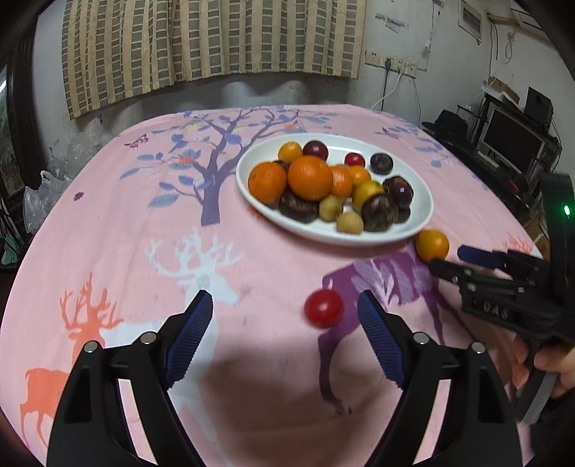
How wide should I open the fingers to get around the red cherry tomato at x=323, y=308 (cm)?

Looks like 3.0 centimetres.

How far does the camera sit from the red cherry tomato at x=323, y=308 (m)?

Its depth is about 0.147 metres.

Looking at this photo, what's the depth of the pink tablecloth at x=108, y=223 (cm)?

Its depth is about 22.2 centimetres.

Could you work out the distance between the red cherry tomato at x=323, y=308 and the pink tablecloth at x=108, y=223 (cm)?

About 27.7 centimetres, straight-line.

